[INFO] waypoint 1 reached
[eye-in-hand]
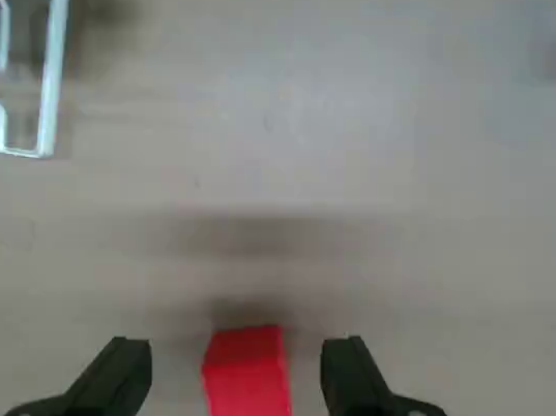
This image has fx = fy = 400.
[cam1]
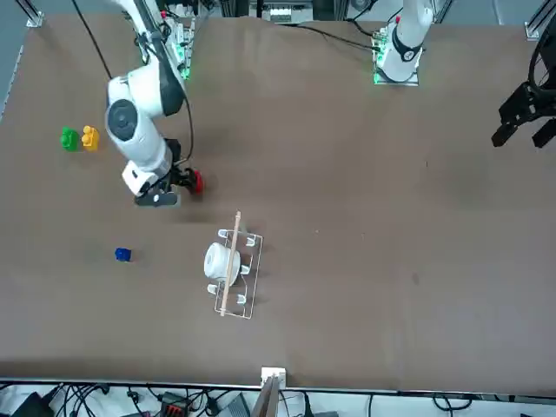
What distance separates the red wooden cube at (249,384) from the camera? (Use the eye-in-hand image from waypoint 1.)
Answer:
22.5 centimeters.
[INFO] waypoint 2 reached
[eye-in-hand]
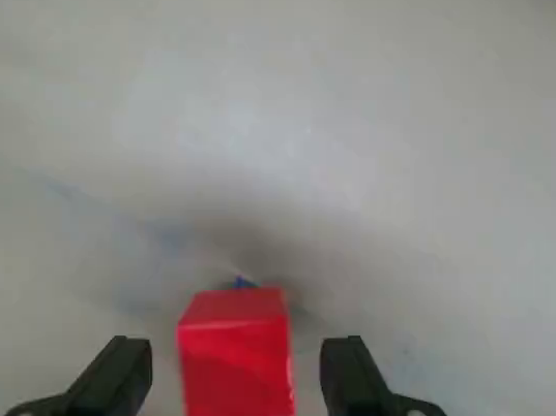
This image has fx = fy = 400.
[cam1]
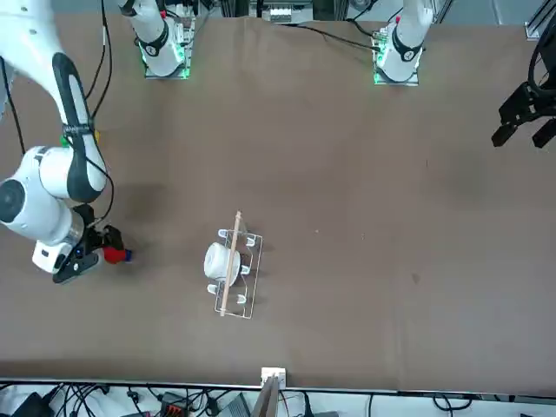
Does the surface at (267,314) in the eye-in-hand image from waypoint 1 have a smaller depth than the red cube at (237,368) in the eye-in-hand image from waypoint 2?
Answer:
No.
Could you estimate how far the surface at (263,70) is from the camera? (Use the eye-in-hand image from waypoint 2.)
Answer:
26.6 centimeters.
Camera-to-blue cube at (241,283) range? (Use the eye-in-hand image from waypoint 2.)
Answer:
27.3 centimeters.
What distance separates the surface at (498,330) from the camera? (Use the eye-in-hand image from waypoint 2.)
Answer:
28.3 centimeters.
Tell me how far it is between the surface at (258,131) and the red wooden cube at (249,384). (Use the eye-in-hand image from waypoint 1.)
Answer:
15.5 centimeters.
